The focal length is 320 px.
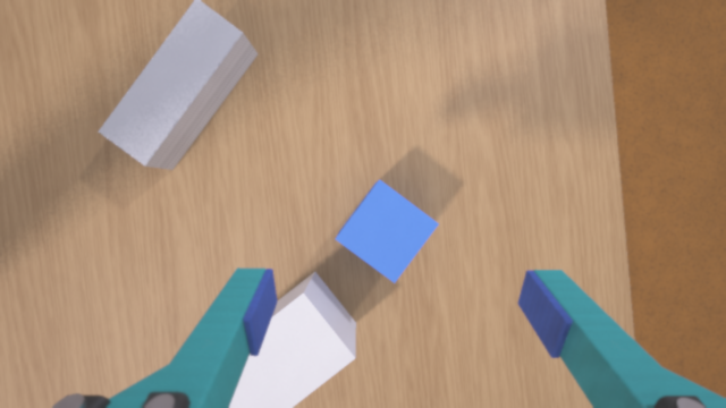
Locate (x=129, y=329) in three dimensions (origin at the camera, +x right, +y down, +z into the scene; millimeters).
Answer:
(-172, 93, 234)

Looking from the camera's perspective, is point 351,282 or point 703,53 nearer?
point 351,282

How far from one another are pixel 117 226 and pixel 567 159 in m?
0.34

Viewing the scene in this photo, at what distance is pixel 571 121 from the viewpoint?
235 mm

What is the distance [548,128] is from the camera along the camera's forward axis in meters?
0.23

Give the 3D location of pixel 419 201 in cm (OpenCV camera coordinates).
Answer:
(4.2, -0.2, 23.5)

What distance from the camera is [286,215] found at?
0.23 meters

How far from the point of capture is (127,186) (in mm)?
231

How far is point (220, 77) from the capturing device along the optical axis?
0.21 m

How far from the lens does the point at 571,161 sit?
9.29 inches

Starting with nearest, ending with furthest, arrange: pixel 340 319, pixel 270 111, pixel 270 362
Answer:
1. pixel 270 362
2. pixel 340 319
3. pixel 270 111

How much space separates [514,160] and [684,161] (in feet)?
3.48

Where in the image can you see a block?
[386, 230]

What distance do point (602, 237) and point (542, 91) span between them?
0.12 meters

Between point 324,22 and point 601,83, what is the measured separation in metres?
0.21

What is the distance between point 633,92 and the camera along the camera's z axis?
903mm

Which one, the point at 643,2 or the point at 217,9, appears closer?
the point at 217,9

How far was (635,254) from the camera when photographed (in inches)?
36.09
